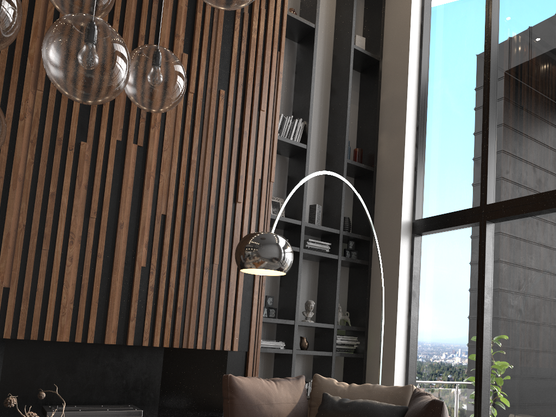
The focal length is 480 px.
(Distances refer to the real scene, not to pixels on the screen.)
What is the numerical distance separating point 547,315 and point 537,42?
2.47 meters

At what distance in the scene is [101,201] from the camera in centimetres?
377

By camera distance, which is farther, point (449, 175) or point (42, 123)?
point (449, 175)

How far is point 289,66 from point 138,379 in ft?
12.2

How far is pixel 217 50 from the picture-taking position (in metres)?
4.58

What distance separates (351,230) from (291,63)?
2003mm

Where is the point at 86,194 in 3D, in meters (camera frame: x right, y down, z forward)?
(-1.46, -0.10, 3.71)

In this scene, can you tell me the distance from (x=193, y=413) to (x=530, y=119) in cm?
394

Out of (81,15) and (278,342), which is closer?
(81,15)

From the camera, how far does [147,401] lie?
159 inches

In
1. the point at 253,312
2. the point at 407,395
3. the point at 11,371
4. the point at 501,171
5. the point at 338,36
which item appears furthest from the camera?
the point at 338,36

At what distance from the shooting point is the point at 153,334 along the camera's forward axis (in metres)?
3.77

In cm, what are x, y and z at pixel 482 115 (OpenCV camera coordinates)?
(196, -87, 480)

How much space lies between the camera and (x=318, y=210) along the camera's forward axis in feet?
17.2

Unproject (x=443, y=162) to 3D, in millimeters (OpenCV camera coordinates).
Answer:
(1750, -473, 5205)

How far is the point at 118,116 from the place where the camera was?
13.0 feet

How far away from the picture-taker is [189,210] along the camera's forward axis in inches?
162

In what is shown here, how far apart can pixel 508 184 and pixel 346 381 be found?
264cm

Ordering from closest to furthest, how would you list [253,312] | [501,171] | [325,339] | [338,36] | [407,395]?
[407,395]
[253,312]
[501,171]
[325,339]
[338,36]

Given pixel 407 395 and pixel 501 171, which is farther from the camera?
pixel 501 171

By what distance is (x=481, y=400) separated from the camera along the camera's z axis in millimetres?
4026

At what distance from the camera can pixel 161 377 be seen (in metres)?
4.16

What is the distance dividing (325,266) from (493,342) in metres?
1.88
